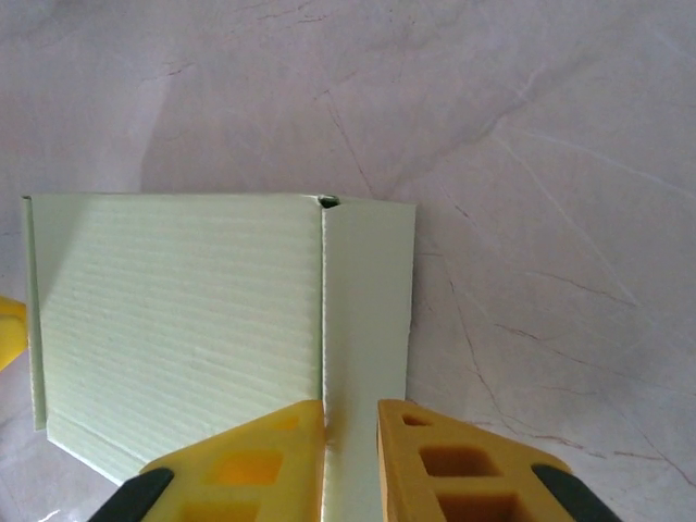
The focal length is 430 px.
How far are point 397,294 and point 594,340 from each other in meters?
0.050

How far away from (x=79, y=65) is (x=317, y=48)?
151 mm

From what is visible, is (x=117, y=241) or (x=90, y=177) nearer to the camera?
(x=117, y=241)

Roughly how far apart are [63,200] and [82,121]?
0.089 metres

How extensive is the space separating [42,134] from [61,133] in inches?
0.86

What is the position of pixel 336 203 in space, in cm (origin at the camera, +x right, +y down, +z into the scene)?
(-0.1, -1.4, 9.9)

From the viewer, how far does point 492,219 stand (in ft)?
0.376

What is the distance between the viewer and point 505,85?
11.0 centimetres

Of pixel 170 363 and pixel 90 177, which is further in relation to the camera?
pixel 90 177

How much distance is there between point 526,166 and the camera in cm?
10.9

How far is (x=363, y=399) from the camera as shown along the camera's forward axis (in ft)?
0.357

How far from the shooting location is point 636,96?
9.6cm

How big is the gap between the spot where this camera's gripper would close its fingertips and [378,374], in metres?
0.024

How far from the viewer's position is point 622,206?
99 millimetres

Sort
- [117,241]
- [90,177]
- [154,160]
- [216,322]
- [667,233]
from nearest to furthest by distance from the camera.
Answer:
[667,233] < [216,322] < [117,241] < [154,160] < [90,177]

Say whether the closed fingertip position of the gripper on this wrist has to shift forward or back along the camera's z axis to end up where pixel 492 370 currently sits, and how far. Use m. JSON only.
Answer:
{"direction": "forward", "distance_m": 0.025}

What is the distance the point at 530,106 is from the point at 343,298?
0.222 feet

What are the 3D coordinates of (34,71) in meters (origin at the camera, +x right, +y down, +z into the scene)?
(-0.177, -0.110, 0.243)

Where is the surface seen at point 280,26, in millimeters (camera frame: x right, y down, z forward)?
(-22, -82, 147)

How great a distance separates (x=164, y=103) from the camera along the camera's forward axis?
18.4cm

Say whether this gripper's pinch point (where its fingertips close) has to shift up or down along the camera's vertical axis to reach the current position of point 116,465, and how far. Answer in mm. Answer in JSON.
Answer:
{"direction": "down", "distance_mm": 38}

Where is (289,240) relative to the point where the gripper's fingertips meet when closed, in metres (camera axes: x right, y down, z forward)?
(-0.014, -0.040, 0.008)

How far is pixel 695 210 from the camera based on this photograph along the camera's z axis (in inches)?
3.61

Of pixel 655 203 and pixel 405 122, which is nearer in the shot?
pixel 655 203

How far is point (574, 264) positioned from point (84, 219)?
0.510 ft

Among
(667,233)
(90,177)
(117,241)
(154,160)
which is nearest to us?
(667,233)

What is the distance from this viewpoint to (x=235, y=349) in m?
0.114
